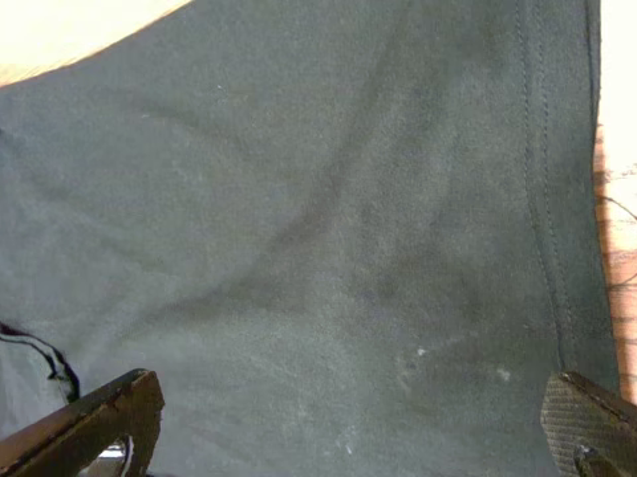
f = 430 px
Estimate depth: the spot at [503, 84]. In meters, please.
0.142 m

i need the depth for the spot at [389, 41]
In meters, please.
0.164 m

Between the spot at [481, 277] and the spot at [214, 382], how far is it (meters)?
0.180 m

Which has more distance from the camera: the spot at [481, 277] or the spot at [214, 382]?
The spot at [214, 382]

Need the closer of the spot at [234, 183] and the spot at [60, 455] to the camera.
The spot at [60, 455]

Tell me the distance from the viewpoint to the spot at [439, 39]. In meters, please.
0.152 m

